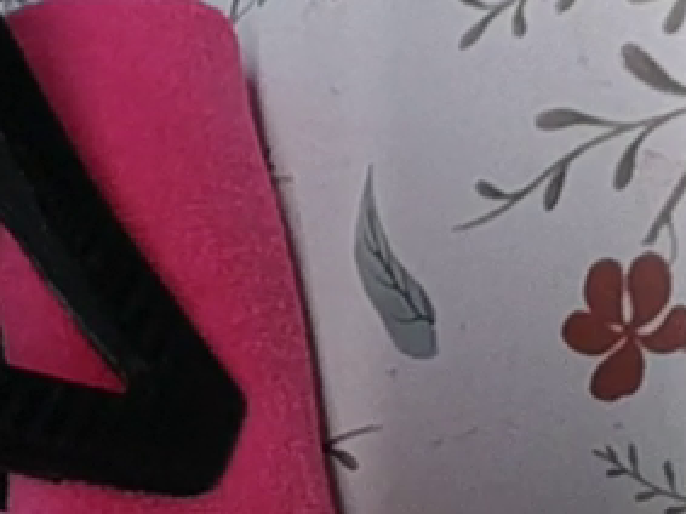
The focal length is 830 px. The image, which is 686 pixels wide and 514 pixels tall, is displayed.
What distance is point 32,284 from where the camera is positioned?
10.6 cm

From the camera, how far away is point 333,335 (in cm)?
13.3

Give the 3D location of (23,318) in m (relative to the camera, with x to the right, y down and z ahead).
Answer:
(-0.043, 0.009, 0.105)

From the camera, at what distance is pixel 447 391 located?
0.121 m

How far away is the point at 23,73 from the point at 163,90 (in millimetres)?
34

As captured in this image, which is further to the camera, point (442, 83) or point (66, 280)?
point (442, 83)

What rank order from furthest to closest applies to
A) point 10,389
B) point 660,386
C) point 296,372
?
point 296,372, point 660,386, point 10,389

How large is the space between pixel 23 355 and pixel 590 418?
76 millimetres

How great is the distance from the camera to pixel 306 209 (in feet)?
0.463

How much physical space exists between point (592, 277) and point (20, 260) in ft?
0.260

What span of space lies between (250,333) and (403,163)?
0.121 feet

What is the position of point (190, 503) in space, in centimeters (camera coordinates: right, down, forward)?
(-1.9, 3.2, 10.3)

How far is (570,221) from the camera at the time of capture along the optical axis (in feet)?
0.377

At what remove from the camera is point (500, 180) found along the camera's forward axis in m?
0.122

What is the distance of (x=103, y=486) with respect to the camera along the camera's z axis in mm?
92

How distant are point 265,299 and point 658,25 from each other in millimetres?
71

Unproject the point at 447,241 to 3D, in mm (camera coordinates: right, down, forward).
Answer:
(16, -2, 125)

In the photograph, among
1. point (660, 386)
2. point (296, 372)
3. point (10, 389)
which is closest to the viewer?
point (10, 389)

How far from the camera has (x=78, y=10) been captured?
0.413 feet

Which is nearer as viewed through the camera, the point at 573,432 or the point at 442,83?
the point at 573,432

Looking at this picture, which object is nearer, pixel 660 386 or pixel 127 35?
pixel 660 386

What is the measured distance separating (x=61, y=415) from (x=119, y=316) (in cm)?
1.6

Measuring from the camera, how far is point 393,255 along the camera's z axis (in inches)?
5.13
